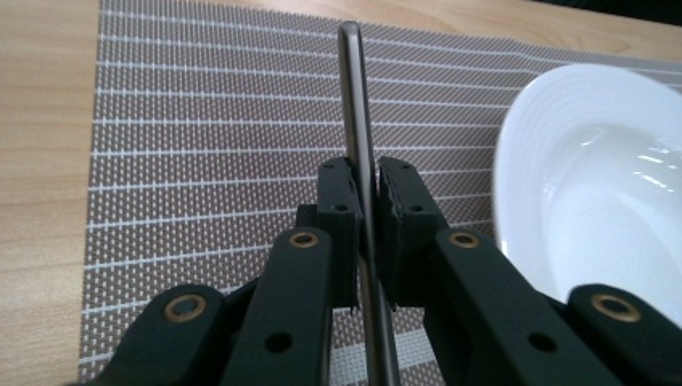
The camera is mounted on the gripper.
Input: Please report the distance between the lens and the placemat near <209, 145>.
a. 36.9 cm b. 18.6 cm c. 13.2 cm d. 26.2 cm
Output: c
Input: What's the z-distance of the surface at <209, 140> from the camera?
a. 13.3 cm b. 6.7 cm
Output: a
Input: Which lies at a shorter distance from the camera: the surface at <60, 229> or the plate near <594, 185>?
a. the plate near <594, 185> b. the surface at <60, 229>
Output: b
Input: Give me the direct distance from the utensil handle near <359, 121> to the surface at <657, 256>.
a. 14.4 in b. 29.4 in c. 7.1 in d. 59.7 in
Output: c
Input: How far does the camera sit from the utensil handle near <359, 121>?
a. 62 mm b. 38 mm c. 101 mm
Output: c
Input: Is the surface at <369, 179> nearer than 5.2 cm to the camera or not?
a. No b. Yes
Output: a
